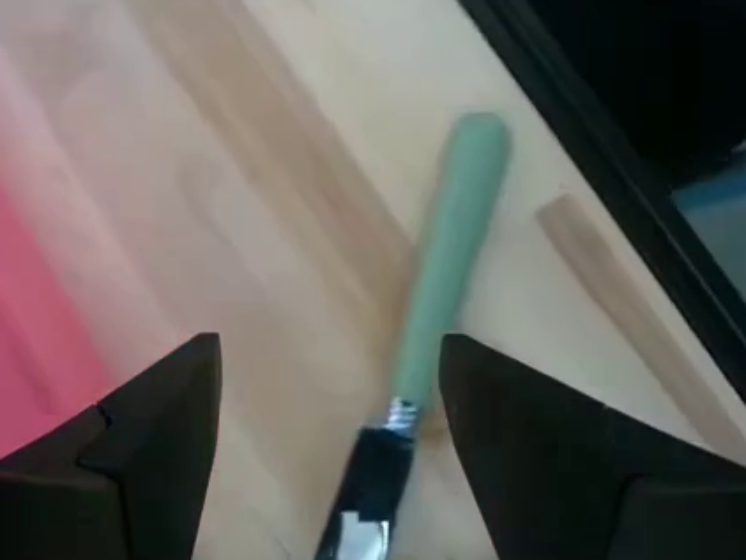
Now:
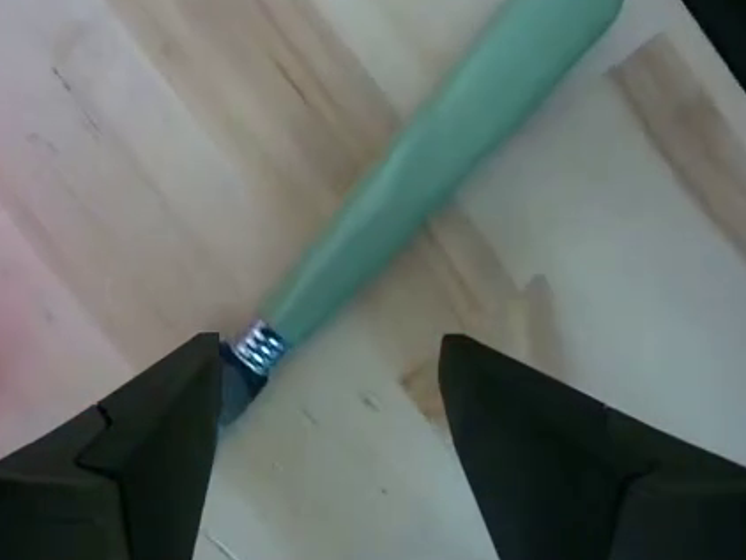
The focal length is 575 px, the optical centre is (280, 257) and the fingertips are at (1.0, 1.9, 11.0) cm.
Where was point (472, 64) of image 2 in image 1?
[450, 205]
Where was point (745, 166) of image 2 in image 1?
[626, 283]
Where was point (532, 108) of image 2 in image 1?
[482, 231]
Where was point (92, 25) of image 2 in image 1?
[207, 154]
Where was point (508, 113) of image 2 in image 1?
[472, 238]
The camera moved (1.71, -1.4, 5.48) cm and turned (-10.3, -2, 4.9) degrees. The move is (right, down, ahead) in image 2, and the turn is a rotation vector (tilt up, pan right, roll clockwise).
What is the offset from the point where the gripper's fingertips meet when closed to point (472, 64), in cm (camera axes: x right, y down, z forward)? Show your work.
Same point in image 1: (450, 205)
Lens distortion: small, but there's too little parallax to triangulate reliably
Depth ≈ 10.7 cm
Right of the camera = (x - centre x) * depth / focal length = (472 - 280) * 10.7 / 575 = 3.6 cm
Down from the camera = (y - centre y) * depth / focal length = (64 - 257) * 10.7 / 575 = -3.6 cm
Offset = (right, down, depth) - fingertips = (3.6, -3.6, 10.7) - (1.0, 1.9, 11.0) = (2.6, -5.5, -0.3) cm
Is that point where the fingertips would close? no
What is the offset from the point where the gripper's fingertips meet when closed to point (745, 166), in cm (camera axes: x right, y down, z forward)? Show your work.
Same point in image 1: (626, 283)
Lens distortion: small
Corrected for the turn = (626, 283) rotated by (10.3, 2, -4.9) degrees = (655, 147)
Parallax in x = 655 - 745 = -90 px
Pixels from centre = 655 - 280 = 375 px
Depth = (focal length * move right - pixels from centre * move ahead) / parallax = (575 * 1.71 - 375 * 5.48) / (-90) = (983.25 - 2055) / (-90) = -1071.75 / (-90) = 11.9 cm
Right of the camera = (x - centre x) * depth / focal length = (745 - 280) * 11.9 / 575 = 9.6 cm
Down from the camera = (y - centre y) * depth / focal length = (166 - 257) * 11.9 / 575 = -1.9 cm
Offset = (right, down, depth) - fingertips = (9.6, -1.9, 11.9) - (1.0, 1.9, 11.0) = (8.6, -3.8, 0.9) cm
Is that point where the fingertips would close? no
